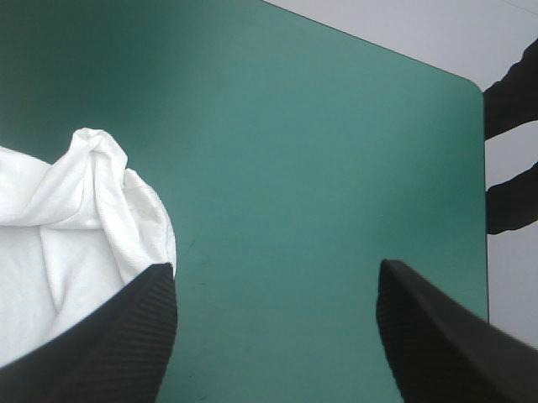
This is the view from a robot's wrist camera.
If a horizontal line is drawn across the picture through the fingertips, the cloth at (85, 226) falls above it.
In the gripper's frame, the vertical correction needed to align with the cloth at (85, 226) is 11.8 cm down.
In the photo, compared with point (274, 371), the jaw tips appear higher.
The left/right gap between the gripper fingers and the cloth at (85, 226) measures 18.7 cm to the left.
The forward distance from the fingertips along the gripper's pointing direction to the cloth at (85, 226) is 27.5 cm.
